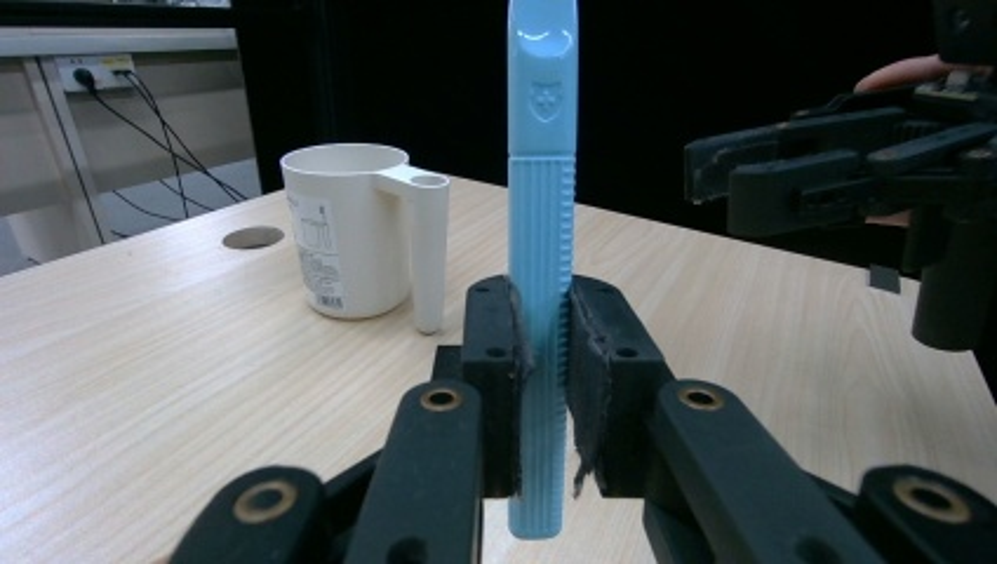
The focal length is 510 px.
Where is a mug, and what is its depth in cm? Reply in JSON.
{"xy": [358, 231], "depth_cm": 29.8}
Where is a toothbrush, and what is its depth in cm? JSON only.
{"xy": [542, 236], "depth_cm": 8.3}
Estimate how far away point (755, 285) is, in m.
0.409
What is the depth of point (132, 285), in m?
0.356
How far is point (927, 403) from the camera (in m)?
0.292
